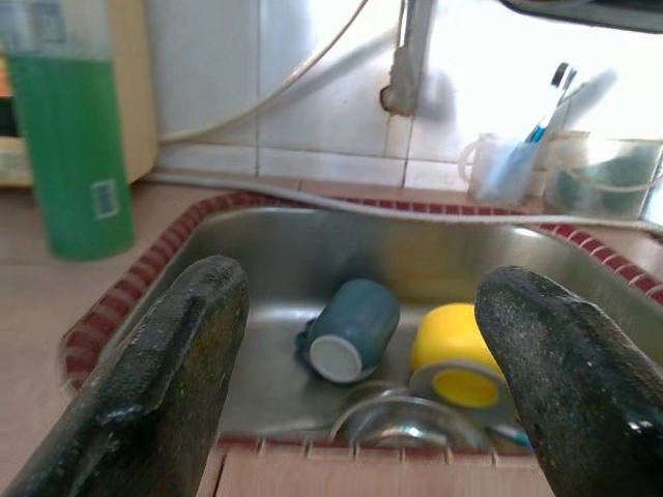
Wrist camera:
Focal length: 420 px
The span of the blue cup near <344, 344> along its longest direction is 11.1 cm.
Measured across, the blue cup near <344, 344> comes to 7.5 cm.
